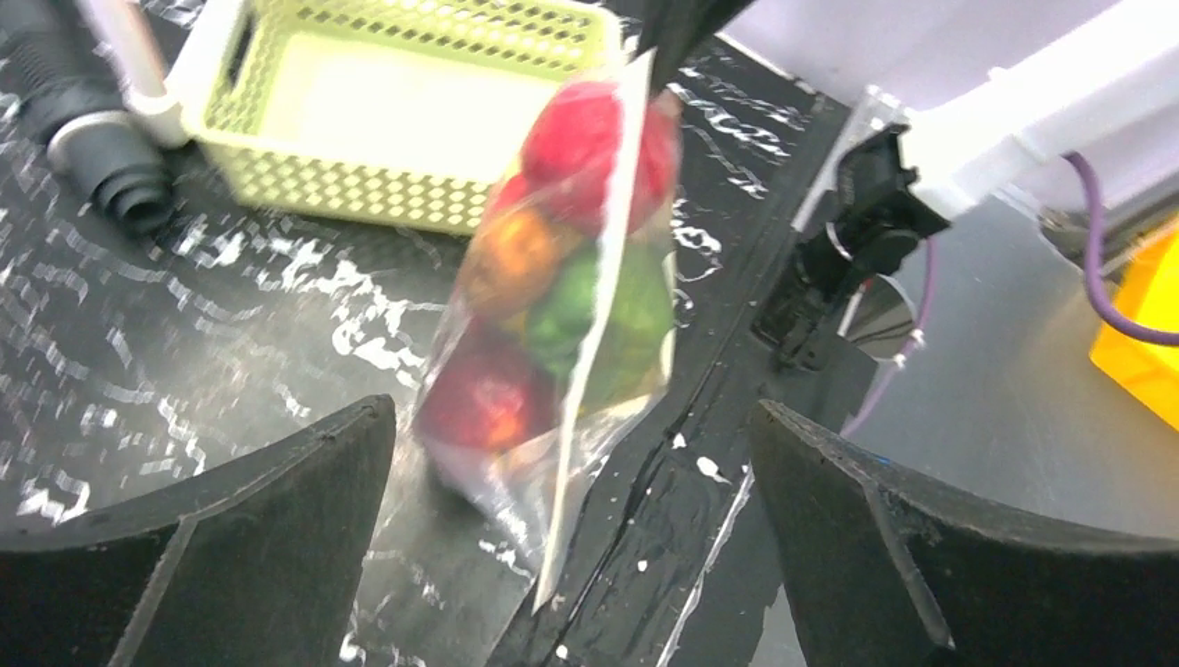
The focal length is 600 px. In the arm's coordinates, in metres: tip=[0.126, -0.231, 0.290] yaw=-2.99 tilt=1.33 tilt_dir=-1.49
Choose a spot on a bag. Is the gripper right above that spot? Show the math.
Bag: at (530, 320)
Going straight down, the gripper lands at: (469, 543)
Offset right in the image ≈ 0.003 m
Offset up in the image ≈ 0.066 m
Image right, in the arm's axes = (cos(yaw), sin(yaw)) = (cos(-2.99), sin(-2.99)) = (-0.989, -0.151)
Image up, in the arm's axes = (-sin(yaw), cos(yaw)) = (0.151, -0.989)
Move = offset right × image right + offset up × image up = 0.003 × (-0.989, -0.151) + 0.066 × (0.151, -0.989) = (0.007, -0.066) m
Target = tip + move = (0.126, -0.231) + (0.007, -0.066) = (0.133, -0.297) m
Distance to move = √(0.007² + (-0.066)²) = 0.066 m
Lined up (within 0.02 m)? 0.066 ≥ 0.02, so no
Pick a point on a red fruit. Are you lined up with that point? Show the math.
Red fruit: at (488, 403)
Going straight down, the gripper lands at: (469, 543)
Offset right in the image ≈ -0.009 m, after correcting for the viewing angle (in raw pixels, the point is right of the landing spot)
Offset up in the image ≈ 0.038 m
Image right, in the arm's axes = (cos(yaw), sin(yaw)) = (cos(-2.99), sin(-2.99)) = (-0.989, -0.151)
Image up, in the arm's axes = (-sin(yaw), cos(yaw)) = (0.151, -0.989)
Move = offset right × image right + offset up × image up = -0.009 × (-0.989, -0.151) + 0.038 × (0.151, -0.989) = (0.015, -0.036) m
Target = tip + move = (0.126, -0.231) + (0.015, -0.036) = (0.141, -0.267) m
Distance to move = √(0.015² + (-0.036)²) = 0.039 m
Lined up (within 0.02 m)? 0.039 ≥ 0.02, so no
